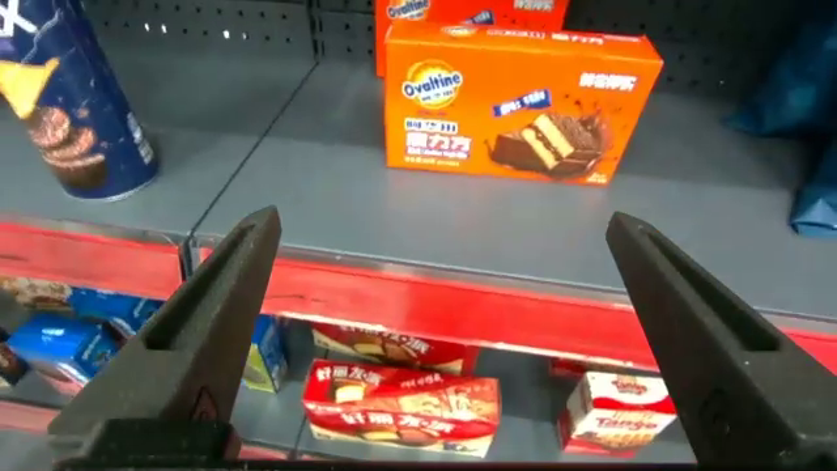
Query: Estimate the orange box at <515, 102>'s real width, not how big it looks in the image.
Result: Just about 9.9 centimeters.
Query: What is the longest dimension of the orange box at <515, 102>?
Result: 16.6 centimeters, roughly.
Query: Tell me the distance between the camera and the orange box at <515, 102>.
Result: 28.0 centimeters, roughly.
